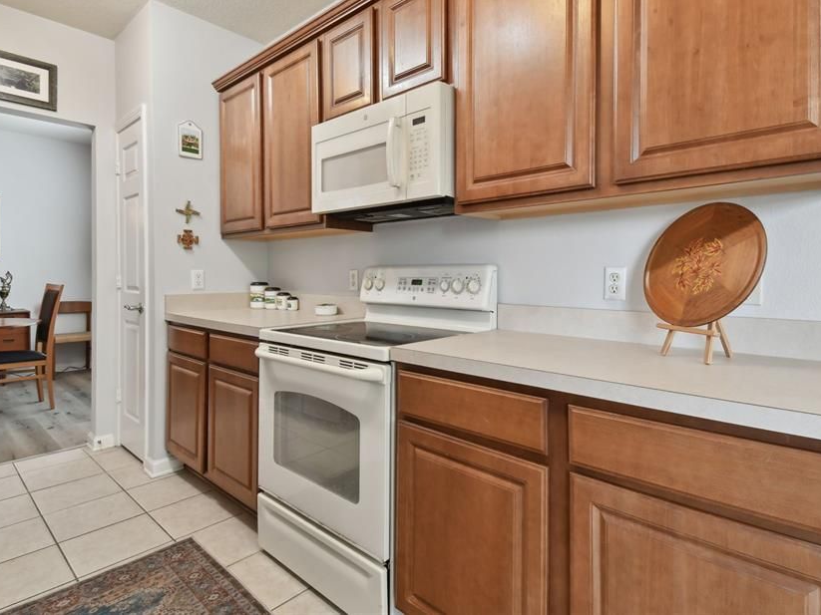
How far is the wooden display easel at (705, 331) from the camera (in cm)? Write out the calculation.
Opposite edges: (660, 352), (731, 349)
Real span ≈ 18.5 cm
Span in the image = √((731 − 660)² + (352 − 349)²) = 71 px
Focal length ≈ 450 px
Distance = focal length × real span ÷ span in the image = 450 × 18.5 ÷ 71 = 117.3 cm
